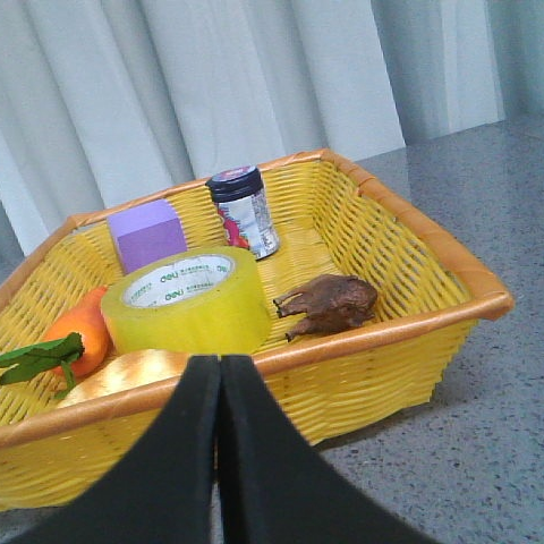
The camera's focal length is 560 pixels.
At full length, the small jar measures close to 3.2 inches.
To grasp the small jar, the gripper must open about 1.6 inches.
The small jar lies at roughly 18.8 inches from the camera.
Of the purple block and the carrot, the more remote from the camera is the purple block.
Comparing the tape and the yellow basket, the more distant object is the tape.
